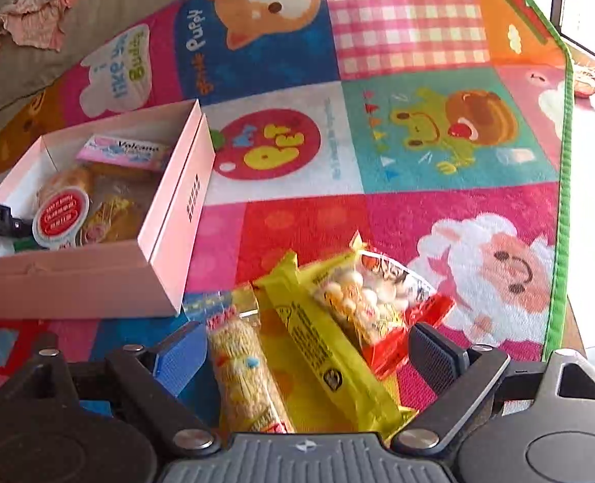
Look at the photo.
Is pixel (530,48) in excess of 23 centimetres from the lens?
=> Yep.
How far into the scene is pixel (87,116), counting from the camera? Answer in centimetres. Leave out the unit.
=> 47.3
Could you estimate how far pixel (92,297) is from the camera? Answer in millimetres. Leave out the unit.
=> 233
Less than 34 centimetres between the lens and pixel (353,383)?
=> Yep.
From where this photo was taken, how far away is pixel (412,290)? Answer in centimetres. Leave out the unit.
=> 22.7
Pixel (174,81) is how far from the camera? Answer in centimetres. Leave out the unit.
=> 45.0
